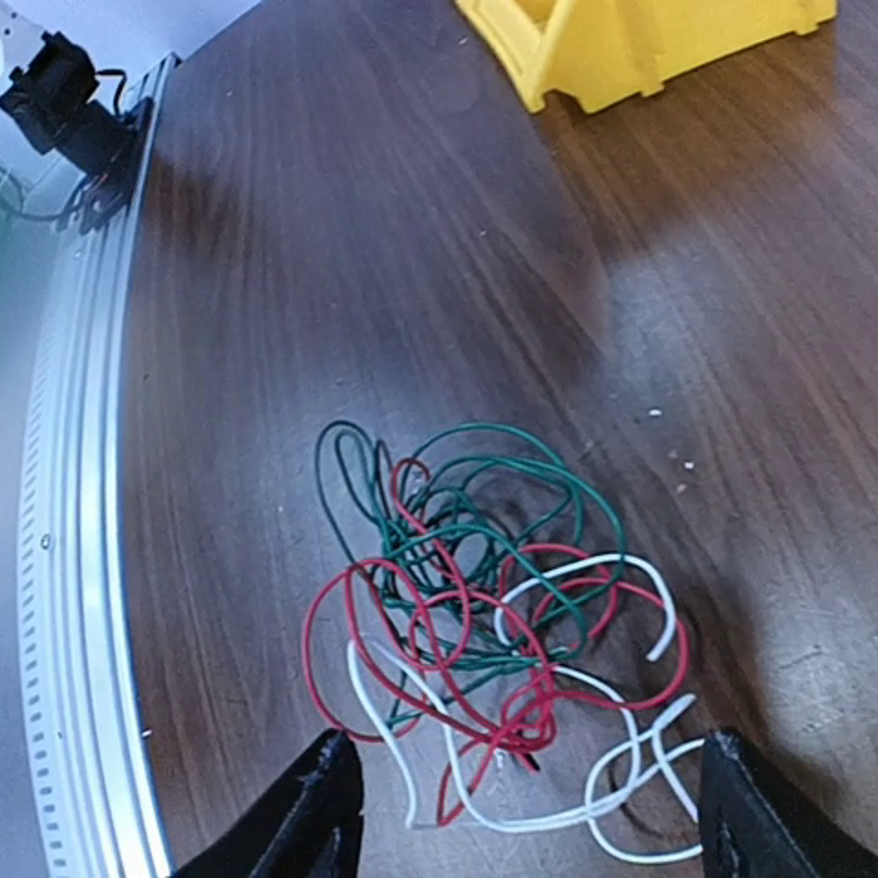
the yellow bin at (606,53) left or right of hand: right
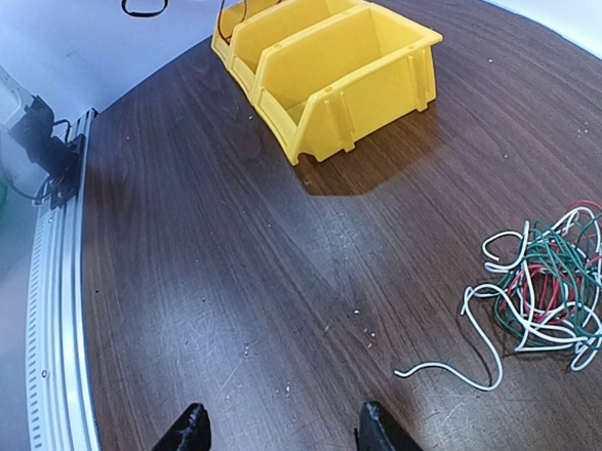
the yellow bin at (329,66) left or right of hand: right
